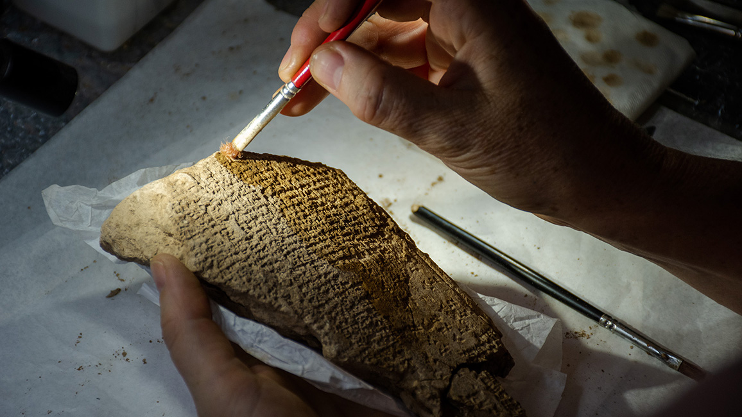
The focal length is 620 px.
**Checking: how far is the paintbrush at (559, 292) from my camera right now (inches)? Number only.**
11

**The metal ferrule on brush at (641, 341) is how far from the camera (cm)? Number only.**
27

